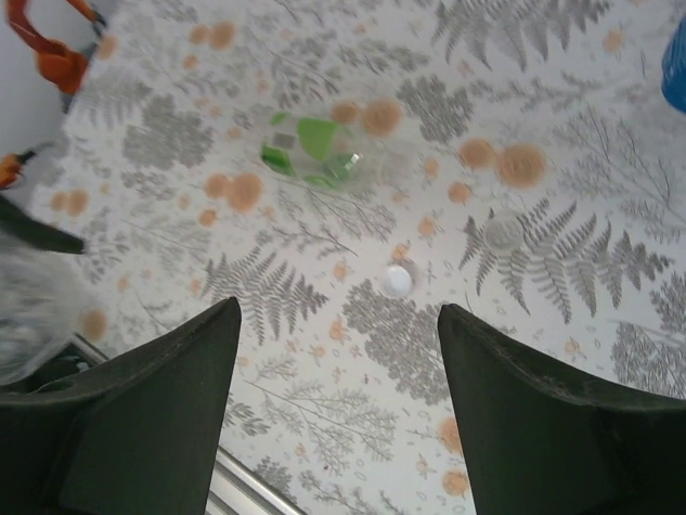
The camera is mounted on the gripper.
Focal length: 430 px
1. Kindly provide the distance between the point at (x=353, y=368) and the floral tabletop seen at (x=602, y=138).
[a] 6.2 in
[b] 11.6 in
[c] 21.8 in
[b]
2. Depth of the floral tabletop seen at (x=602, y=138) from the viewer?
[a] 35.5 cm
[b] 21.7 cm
[a]
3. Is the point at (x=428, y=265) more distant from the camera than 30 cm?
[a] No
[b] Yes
[b]
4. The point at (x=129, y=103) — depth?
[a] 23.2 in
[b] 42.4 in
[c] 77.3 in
[a]
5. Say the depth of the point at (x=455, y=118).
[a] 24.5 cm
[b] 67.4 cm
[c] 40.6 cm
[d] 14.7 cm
[c]
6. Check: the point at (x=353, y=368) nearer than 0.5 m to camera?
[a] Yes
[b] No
[a]
